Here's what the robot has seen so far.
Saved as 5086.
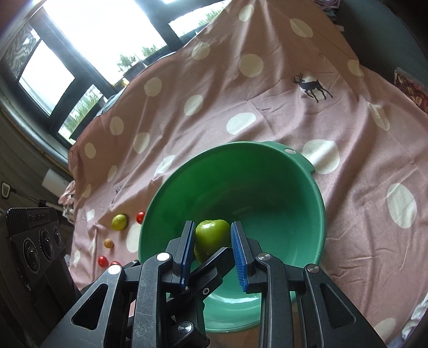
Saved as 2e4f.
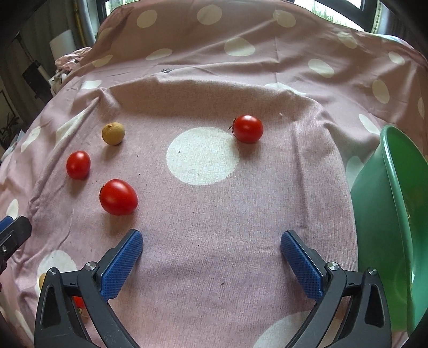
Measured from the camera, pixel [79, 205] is 11.9 centimetres away.
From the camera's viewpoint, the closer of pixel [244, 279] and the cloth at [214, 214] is pixel [244, 279].
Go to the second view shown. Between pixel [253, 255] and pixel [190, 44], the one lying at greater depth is pixel [190, 44].
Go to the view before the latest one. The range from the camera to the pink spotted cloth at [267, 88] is 34.1 centimetres.
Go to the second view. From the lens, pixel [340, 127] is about 13.5 centimetres away.
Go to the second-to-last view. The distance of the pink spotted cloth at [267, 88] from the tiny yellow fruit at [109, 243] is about 54.4 centimetres.
